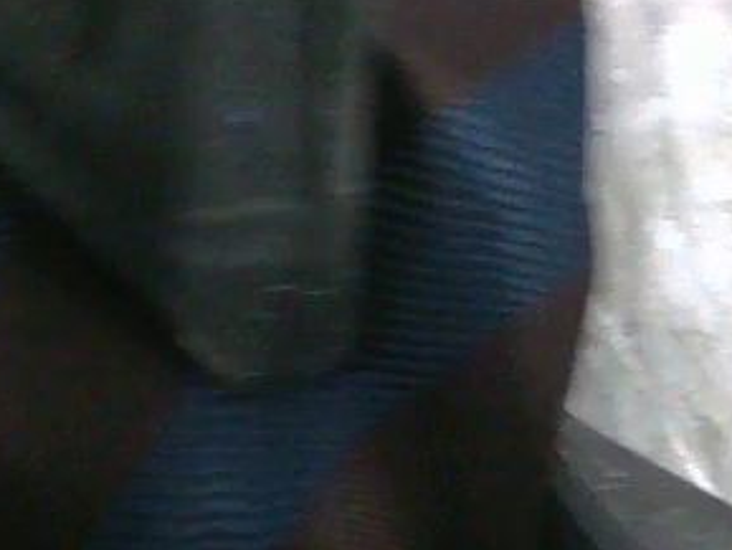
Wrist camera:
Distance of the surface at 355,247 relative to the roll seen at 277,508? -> approx. 24 mm
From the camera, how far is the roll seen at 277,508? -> approx. 98 mm
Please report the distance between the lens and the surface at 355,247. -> approx. 97 mm
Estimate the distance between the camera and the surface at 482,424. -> approx. 100 mm
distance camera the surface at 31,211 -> approx. 98 mm
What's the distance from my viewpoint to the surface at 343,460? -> approx. 100 mm
